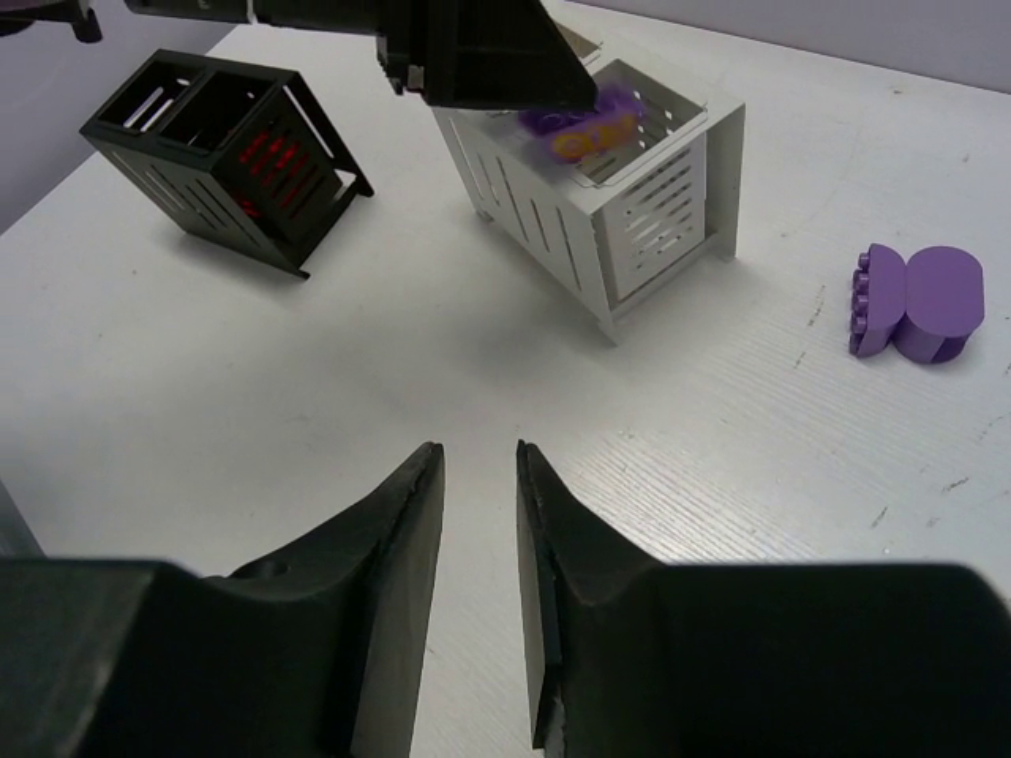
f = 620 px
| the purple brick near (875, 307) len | 7 centimeters |
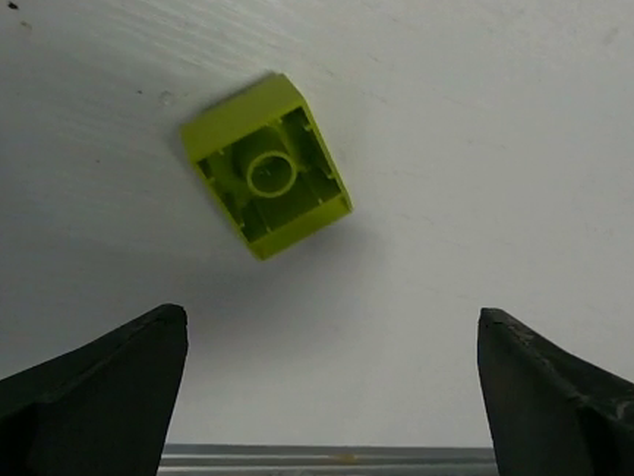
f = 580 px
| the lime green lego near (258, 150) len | 4 centimeters |
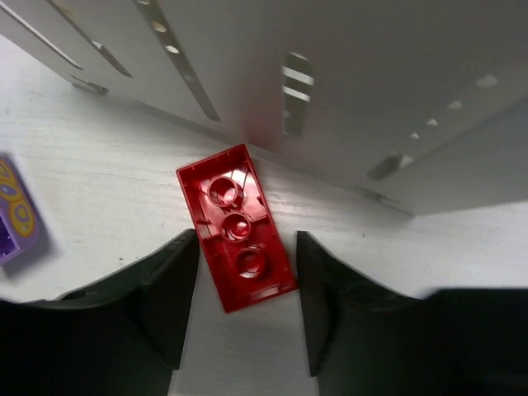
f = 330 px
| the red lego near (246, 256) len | 7 centimeters |
